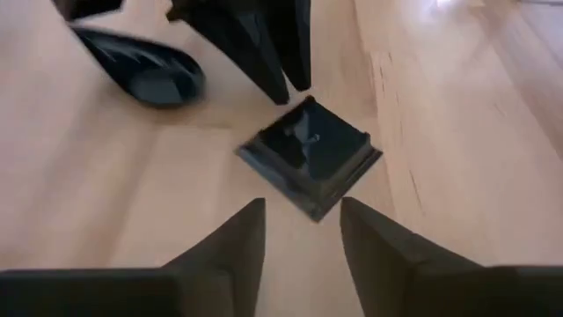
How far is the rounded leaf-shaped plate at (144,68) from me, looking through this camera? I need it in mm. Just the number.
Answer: 174
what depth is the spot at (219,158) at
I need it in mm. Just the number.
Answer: 162
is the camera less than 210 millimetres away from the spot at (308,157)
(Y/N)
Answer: Y
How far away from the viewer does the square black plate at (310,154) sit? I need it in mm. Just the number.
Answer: 158
